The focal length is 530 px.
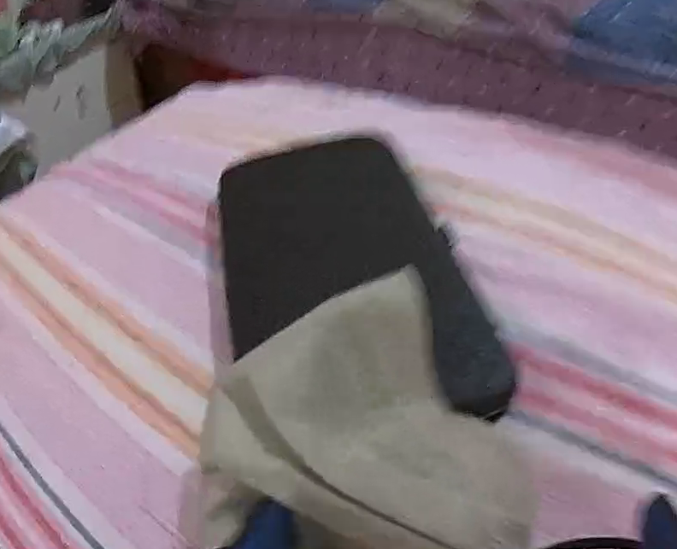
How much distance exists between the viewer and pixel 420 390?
12.5 cm

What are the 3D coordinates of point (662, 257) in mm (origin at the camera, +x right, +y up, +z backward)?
(123, 10, -175)

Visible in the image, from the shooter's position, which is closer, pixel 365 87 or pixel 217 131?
pixel 217 131

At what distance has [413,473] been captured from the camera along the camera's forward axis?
0.352ft

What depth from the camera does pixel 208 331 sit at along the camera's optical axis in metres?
0.182

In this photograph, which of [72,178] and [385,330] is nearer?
[385,330]

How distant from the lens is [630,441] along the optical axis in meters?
0.128

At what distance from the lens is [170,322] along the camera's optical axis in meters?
0.187

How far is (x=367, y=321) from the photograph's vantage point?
0.414 ft

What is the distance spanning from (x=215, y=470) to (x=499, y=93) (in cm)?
66.2

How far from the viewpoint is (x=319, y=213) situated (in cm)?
19.9

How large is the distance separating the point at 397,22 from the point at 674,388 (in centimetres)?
71.9

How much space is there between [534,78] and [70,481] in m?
0.656

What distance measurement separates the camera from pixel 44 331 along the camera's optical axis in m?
0.192

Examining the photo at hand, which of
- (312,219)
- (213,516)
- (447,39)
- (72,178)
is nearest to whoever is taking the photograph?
(213,516)

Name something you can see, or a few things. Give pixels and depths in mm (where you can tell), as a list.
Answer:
- crumpled grey-beige tissue (367, 445): 113 mm
- black phone (341, 240): 187 mm
- thin black cord (600, 542)

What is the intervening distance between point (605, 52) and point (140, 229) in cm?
58.3

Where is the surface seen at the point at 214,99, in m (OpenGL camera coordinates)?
(-0.091, 0.122, -0.349)
